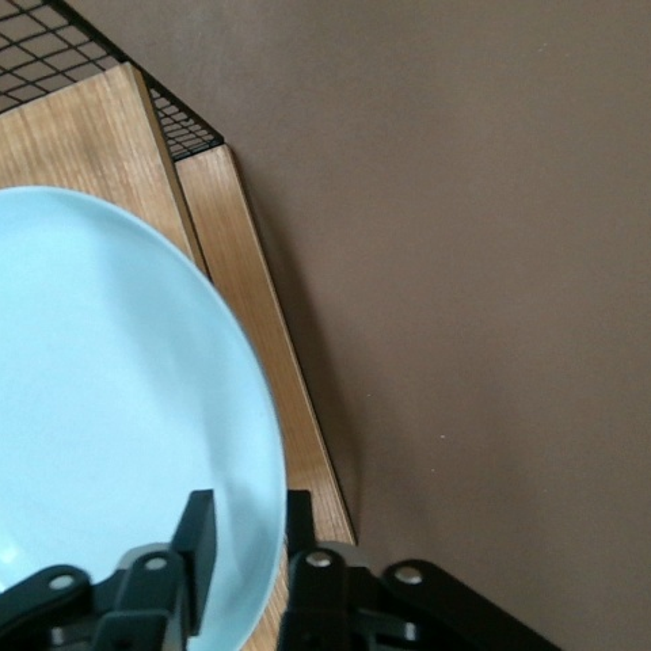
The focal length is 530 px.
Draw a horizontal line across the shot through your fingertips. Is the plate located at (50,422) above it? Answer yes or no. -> Yes.
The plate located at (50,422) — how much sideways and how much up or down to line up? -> I'd say 3 inches to the left and 1 inch up.
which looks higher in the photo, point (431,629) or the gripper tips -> In the photo, the gripper tips appear higher than point (431,629).
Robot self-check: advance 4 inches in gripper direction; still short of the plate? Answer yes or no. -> No.
